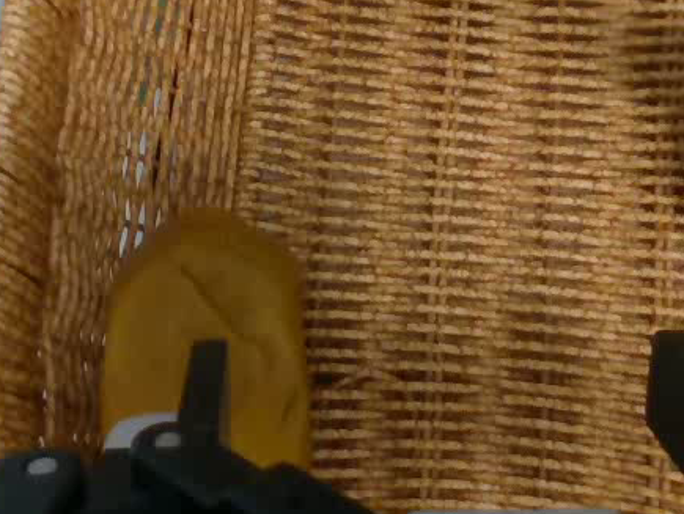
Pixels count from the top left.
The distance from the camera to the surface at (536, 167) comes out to 0.267 meters.
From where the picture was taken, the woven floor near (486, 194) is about 0.267 meters away.
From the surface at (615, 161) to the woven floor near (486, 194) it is 0.035 meters.
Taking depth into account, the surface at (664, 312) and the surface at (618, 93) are 0.061 meters apart.
